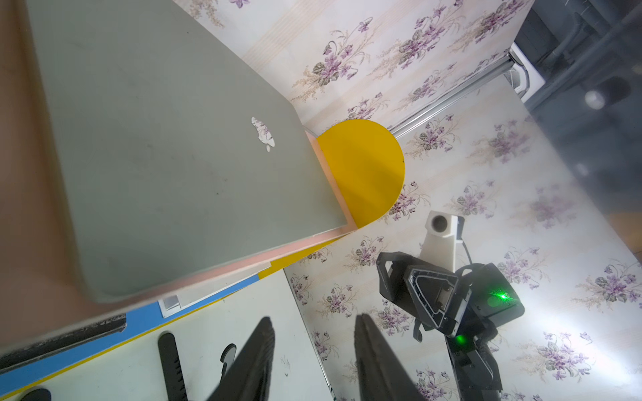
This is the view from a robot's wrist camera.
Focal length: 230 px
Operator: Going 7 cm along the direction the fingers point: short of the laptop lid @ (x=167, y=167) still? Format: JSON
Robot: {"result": false}
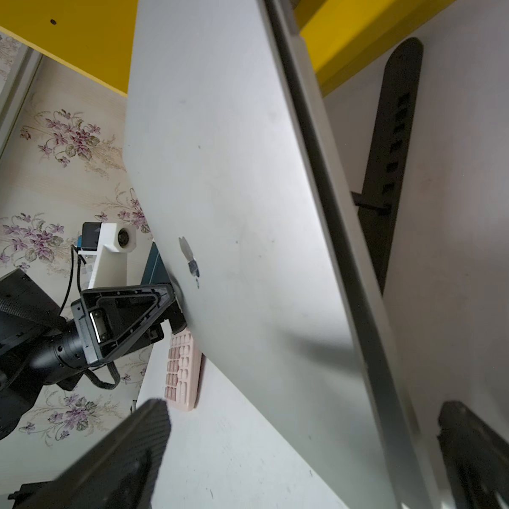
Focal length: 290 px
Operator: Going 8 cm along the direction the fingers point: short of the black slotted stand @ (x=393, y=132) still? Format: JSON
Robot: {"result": true}
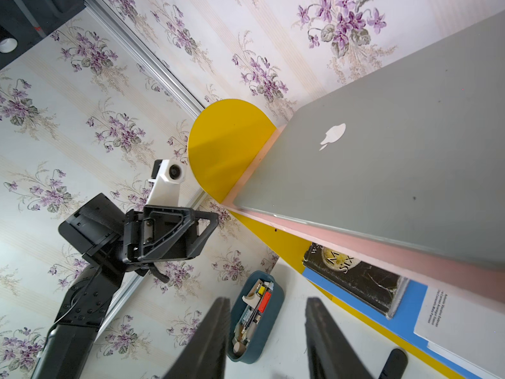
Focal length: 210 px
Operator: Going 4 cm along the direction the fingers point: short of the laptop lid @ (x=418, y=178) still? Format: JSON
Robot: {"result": true}
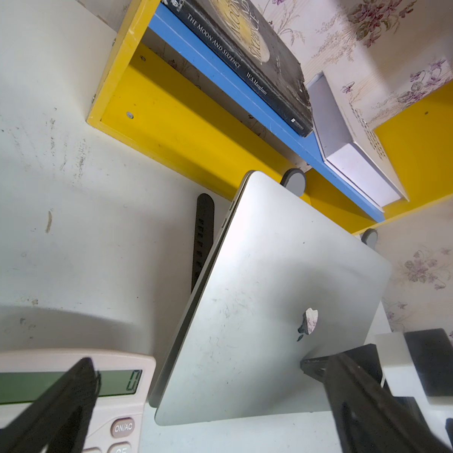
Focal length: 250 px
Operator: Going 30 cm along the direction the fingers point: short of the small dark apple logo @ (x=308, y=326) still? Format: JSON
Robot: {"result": false}
